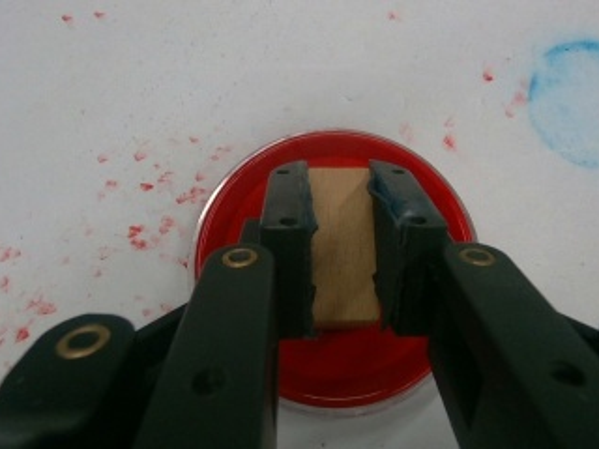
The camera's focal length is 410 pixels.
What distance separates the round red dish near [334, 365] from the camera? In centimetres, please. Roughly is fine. Around 10 cm.
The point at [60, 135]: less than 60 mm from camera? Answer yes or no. No.
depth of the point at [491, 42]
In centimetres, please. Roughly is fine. Around 14 cm.
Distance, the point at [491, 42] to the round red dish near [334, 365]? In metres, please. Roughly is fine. Around 0.12 m.
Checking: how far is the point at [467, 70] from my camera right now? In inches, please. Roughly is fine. Around 5 in.
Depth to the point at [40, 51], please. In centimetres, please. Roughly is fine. Around 15 cm.
